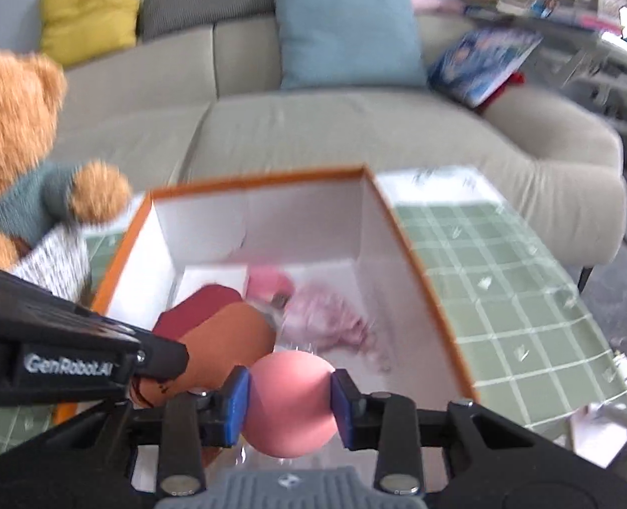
Q1. How far would I have to move to get from pixel 434,195 to pixel 169,110 in a straight line? Give it in mm. No need to be exact. Tell me briefly.
A1. My estimate is 835 millimetres.

Q2. distance camera pixel 297,90
Give it in mm. No need to be exact. Tell me briefly.
A2. Depth: 984 millimetres.

Q3. What's the distance from my viewpoint to the smooth pink egg-shaped sponge? Give it in mm. No need to be exact. Tell me briefly. Write "null" for anything that's not in the picture.
A3. It's 124 millimetres away.

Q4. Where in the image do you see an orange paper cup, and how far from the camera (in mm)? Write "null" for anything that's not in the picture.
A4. null

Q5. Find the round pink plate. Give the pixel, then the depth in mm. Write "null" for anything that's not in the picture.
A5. null

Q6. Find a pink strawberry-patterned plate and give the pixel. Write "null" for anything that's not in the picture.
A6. null

